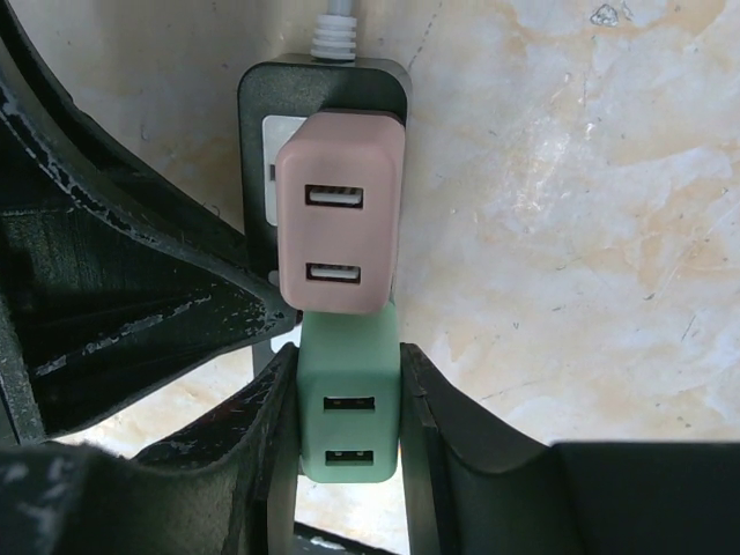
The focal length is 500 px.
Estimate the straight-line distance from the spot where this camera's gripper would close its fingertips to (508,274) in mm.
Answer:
74

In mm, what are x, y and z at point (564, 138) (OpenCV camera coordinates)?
(65, -47, 167)

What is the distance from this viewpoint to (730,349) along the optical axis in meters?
0.20

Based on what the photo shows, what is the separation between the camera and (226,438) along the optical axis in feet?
0.25

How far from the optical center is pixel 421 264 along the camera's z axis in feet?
0.63

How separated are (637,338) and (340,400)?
0.451 ft

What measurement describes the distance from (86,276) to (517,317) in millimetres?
151

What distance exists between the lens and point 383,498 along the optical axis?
0.836 feet

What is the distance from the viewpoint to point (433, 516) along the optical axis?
67 millimetres

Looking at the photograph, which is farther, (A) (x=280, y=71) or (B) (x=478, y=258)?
(B) (x=478, y=258)

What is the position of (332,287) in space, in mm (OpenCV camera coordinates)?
(-9, 2, 115)

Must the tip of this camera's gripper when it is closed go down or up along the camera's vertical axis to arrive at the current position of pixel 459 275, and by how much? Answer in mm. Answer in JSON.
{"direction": "up", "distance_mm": 22}

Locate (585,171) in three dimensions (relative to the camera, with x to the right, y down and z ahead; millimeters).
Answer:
(74, -36, 171)

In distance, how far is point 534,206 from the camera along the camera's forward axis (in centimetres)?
17.8

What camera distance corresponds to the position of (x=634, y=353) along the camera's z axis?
20.2cm

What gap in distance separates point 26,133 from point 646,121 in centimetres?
17.0

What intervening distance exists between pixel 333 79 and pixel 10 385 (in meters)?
0.11

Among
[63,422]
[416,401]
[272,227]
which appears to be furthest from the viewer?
[272,227]

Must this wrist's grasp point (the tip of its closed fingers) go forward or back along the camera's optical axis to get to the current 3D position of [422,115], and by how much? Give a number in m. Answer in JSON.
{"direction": "forward", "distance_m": 0.019}

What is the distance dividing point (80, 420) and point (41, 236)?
0.05 m

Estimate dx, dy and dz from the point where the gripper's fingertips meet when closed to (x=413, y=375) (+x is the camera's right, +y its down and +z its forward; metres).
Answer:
(0.014, 0.000, -0.037)

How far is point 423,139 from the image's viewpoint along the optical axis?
0.17 m

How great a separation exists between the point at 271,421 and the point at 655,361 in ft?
0.58

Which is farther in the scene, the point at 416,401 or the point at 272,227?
the point at 272,227

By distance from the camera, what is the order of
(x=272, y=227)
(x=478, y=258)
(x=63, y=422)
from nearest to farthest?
(x=63, y=422) → (x=272, y=227) → (x=478, y=258)

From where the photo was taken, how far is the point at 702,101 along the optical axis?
15.7 centimetres

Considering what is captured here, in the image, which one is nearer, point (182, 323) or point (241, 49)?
point (182, 323)
